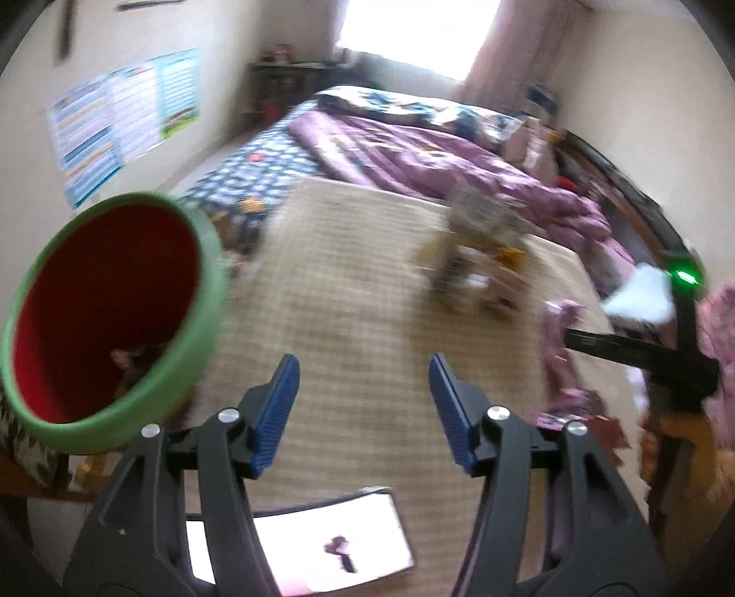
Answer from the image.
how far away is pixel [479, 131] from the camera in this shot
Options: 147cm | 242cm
147cm
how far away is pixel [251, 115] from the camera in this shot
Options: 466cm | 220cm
220cm
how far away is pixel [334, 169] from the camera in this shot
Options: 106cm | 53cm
106cm
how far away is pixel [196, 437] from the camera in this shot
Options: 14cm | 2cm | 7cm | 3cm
7cm
